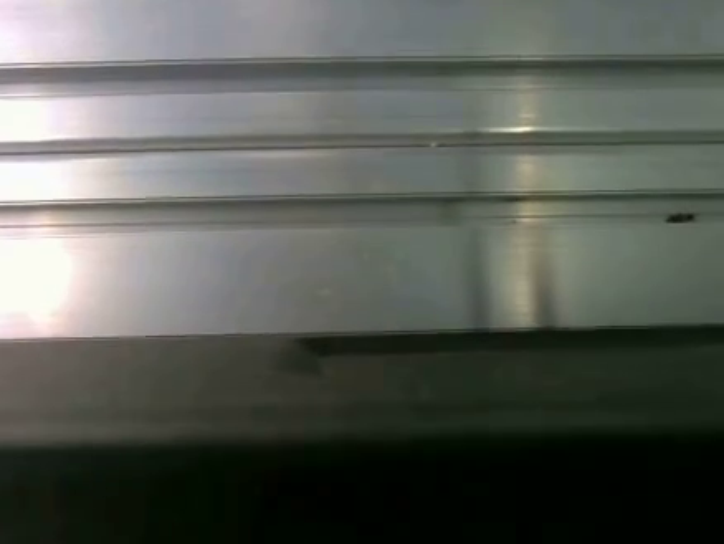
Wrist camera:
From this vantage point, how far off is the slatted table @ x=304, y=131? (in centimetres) Around 20.3 centimetres
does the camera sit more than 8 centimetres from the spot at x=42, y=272 Yes
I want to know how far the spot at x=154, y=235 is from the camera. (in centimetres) Around 20.8 centimetres
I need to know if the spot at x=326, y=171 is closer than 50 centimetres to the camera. Yes
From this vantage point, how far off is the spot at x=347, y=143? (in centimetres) Around 20.7 centimetres
